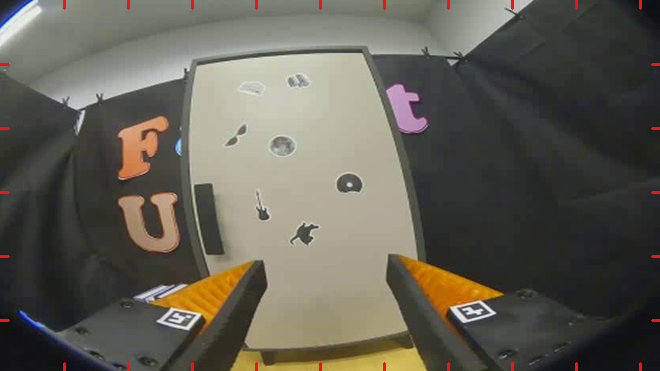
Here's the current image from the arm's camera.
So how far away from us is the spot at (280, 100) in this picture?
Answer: 44.8 cm
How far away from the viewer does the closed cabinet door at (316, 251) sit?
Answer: 41.3 cm
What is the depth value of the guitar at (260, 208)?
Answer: 41.3 cm
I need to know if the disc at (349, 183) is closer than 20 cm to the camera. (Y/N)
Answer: N
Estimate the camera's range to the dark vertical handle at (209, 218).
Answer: 38.8 cm
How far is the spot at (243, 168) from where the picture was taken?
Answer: 41.9 cm
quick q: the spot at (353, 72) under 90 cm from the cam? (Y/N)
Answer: Y
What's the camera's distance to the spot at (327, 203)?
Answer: 42.7 cm
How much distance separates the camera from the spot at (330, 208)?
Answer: 42.6 cm
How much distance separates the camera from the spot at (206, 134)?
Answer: 42.2 cm
